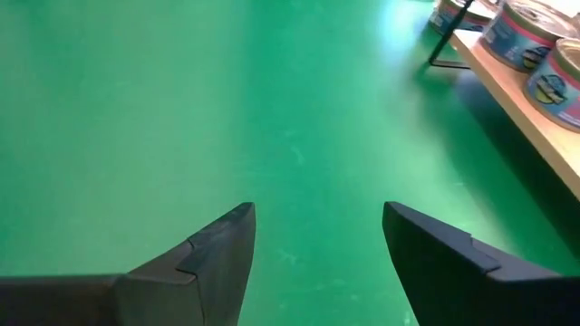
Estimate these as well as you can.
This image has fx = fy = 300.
**Starting from the centre of the picture, which direction leads toward the blue-and-red labelled round tin at pixel (x=480, y=14), right or left?
1. right
2. left**
1

**If you stood in front of the camera looking at it, would the plain-lidded tin at pixel (x=526, y=28) be on your right?
1. no
2. yes**
1

